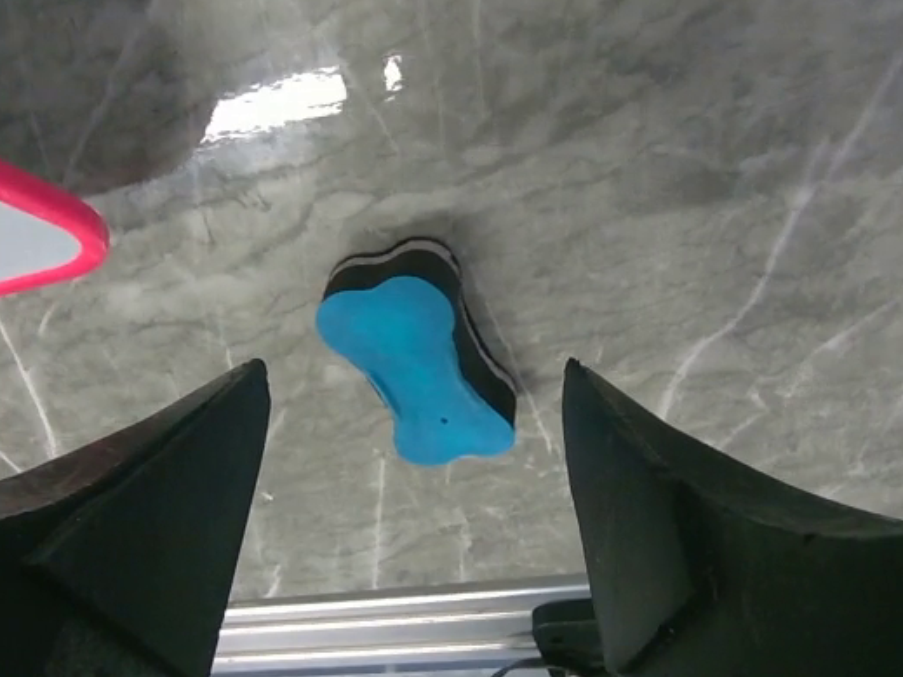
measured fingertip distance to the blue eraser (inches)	1
